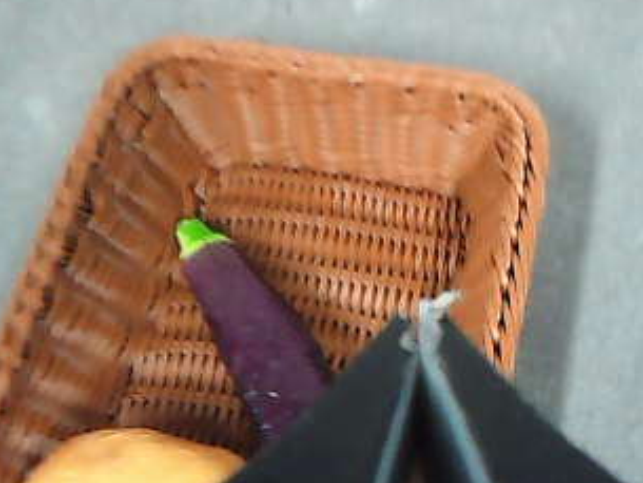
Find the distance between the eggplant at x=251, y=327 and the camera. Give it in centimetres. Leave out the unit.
38.0
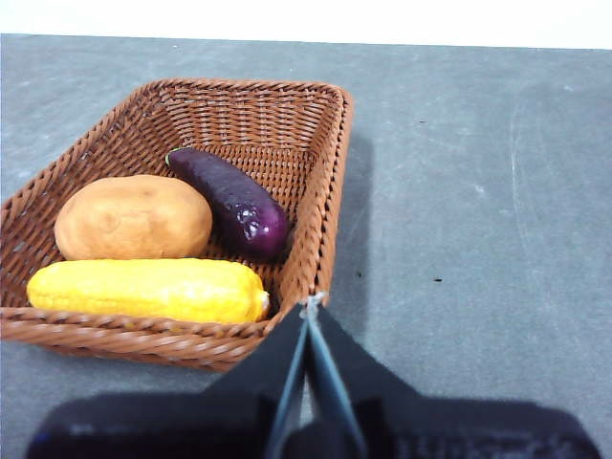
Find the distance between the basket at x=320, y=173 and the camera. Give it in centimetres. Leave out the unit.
30.0
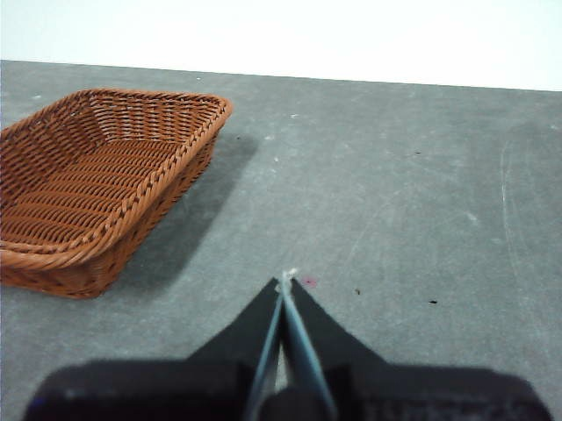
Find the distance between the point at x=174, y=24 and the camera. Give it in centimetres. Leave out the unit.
71.5
